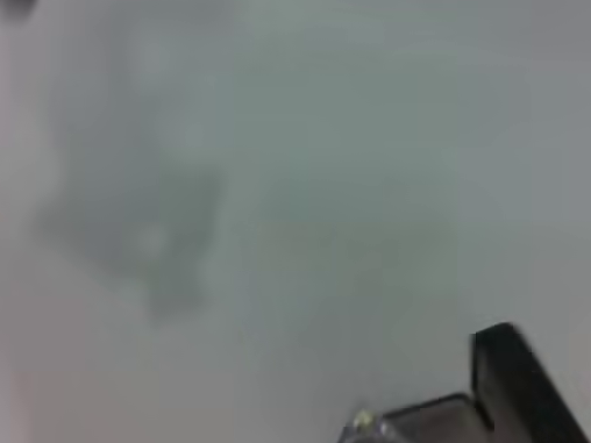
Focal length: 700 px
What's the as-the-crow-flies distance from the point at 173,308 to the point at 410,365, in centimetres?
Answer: about 10.9 centimetres
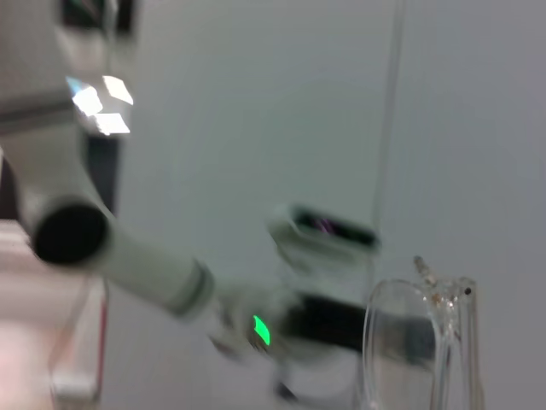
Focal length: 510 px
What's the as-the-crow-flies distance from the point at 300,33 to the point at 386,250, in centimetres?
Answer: about 33.5 centimetres
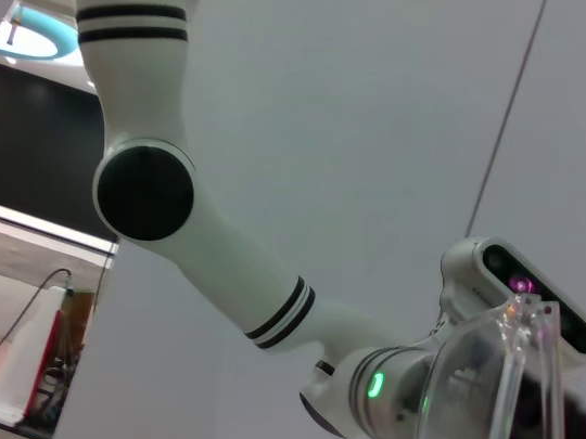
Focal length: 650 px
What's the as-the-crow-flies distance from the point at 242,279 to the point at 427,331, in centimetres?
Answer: about 34.8 centimetres
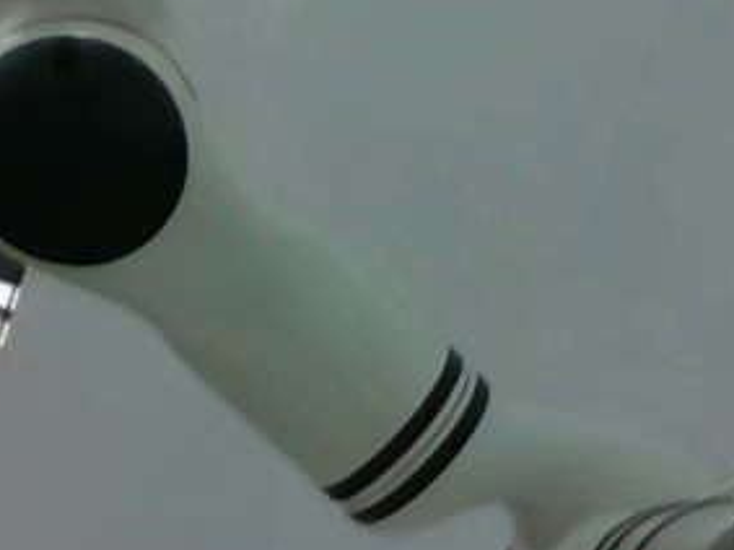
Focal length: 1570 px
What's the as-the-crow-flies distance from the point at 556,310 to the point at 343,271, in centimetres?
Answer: about 30.3 centimetres
